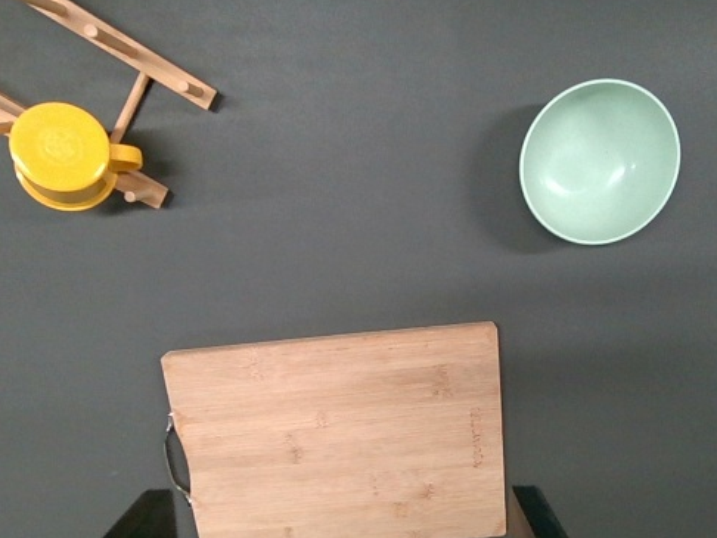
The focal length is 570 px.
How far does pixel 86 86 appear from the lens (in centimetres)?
52.9

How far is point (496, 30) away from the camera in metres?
0.507

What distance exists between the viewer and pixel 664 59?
0.506 metres

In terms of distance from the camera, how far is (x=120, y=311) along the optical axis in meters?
0.569

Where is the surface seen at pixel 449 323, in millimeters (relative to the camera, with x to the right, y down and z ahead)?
(89, 54, 557)

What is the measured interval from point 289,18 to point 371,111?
10.4 cm

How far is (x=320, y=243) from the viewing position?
1.799 feet

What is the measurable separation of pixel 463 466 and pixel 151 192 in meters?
0.403

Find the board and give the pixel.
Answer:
(340,435)

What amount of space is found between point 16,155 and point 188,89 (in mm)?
138

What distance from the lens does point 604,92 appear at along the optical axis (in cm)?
48.2

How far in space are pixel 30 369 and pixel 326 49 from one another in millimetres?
429

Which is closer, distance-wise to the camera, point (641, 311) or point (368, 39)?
point (368, 39)

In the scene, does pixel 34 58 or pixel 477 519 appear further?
pixel 477 519

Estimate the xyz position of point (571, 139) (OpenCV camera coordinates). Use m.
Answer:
(0.190, -0.115, 0.509)

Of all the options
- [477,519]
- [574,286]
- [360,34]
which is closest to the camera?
[360,34]

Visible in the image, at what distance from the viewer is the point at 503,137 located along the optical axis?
524 mm

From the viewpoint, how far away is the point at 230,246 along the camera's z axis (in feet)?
1.812
